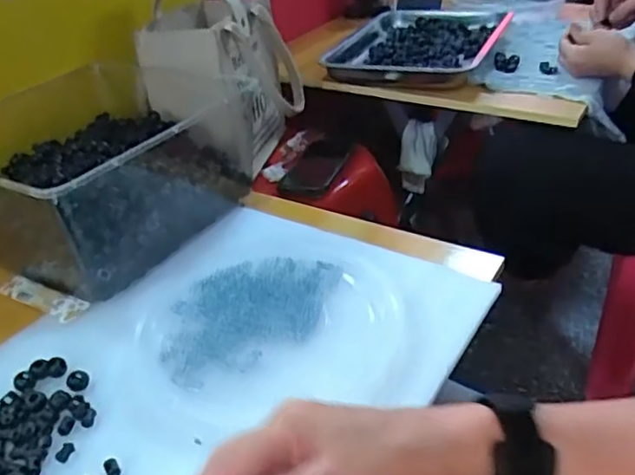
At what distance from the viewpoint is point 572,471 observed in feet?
1.102

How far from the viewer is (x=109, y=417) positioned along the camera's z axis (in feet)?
1.638

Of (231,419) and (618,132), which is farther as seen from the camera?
(618,132)

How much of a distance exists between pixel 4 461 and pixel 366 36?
939mm

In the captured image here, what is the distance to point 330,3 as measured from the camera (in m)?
1.368

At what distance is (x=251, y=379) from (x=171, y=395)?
69 mm

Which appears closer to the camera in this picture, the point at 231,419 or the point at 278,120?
the point at 231,419

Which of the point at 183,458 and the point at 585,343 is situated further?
the point at 585,343

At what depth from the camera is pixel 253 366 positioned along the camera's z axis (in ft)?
1.759

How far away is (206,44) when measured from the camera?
0.780m

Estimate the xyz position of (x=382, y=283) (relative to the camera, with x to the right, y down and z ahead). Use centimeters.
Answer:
(6.7, 4.8, 62.2)

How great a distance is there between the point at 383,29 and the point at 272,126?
0.356 meters

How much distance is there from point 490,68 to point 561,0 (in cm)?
31.9

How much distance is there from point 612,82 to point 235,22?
0.557m

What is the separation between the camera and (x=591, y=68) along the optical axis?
88.6 centimetres

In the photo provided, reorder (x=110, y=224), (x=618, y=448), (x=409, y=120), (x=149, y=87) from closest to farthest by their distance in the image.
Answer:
(x=618, y=448)
(x=110, y=224)
(x=149, y=87)
(x=409, y=120)

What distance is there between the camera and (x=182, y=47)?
790mm

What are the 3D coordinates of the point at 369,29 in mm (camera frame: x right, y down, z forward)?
(100, -401, 1148)

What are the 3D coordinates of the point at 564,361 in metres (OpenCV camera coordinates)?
(0.501, 0.253, 1.210)

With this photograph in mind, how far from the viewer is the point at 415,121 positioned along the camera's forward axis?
1131 mm

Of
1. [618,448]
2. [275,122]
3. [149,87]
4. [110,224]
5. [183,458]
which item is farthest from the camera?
[275,122]

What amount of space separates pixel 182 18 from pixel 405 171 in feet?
1.621

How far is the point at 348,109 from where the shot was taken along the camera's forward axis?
104.8cm
